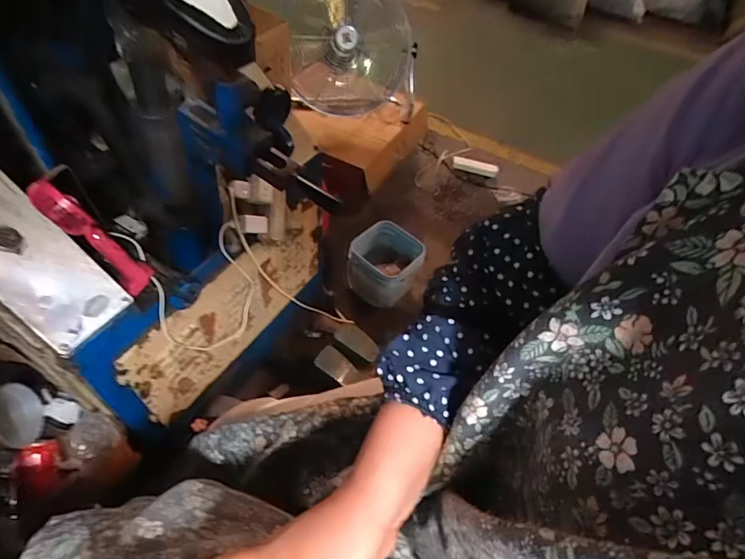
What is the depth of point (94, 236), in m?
0.652
